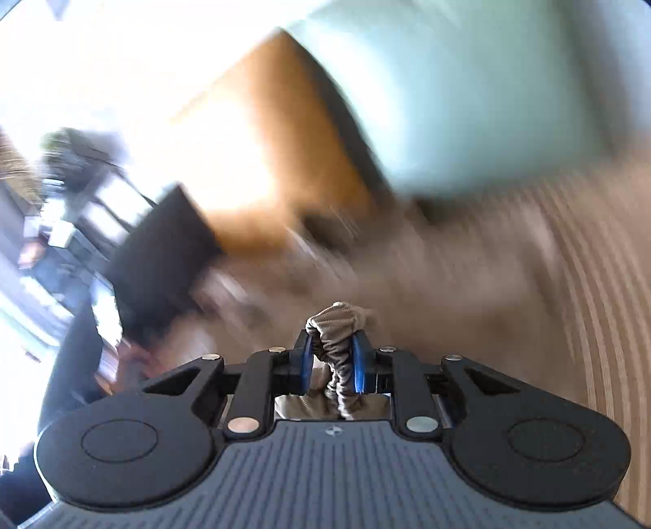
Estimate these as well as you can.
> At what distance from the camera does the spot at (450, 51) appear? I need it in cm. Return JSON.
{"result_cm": 26.0}
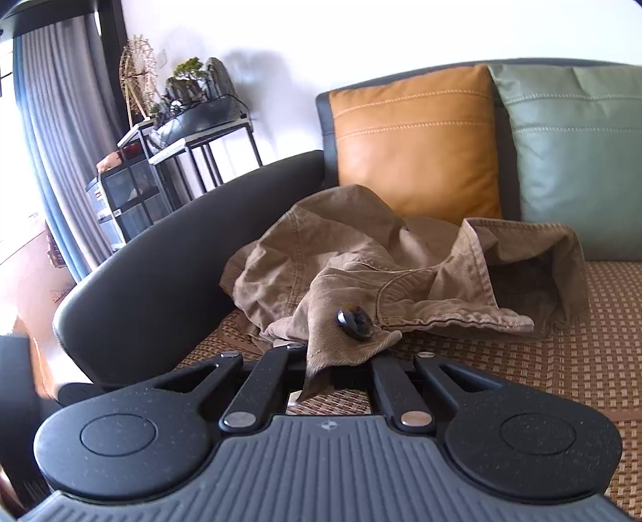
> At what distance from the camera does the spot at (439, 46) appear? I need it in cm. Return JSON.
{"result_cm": 58.0}
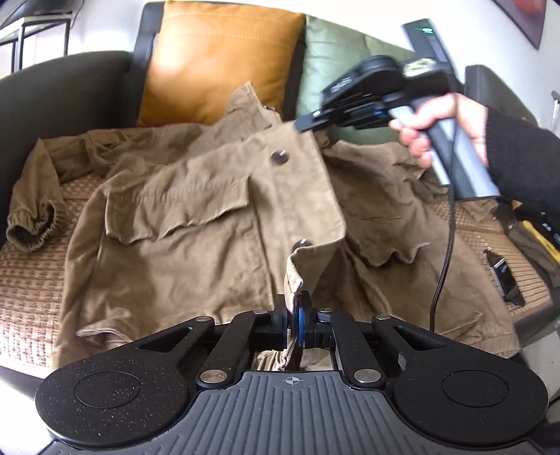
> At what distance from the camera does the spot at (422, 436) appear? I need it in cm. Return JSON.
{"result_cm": 3.7}
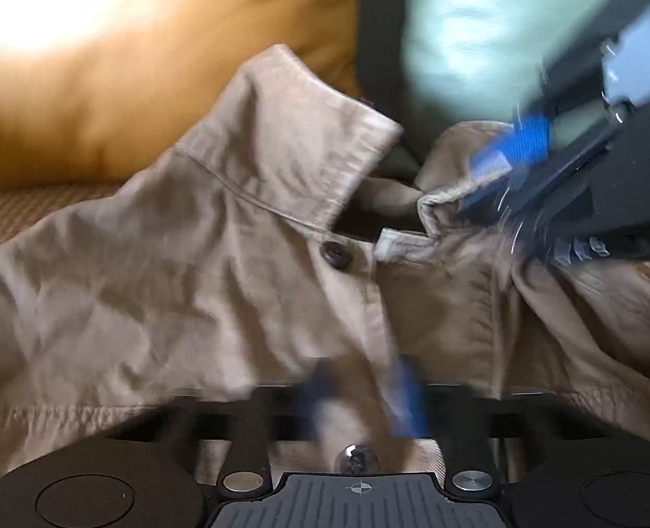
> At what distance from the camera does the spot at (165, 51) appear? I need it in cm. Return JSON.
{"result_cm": 22.1}
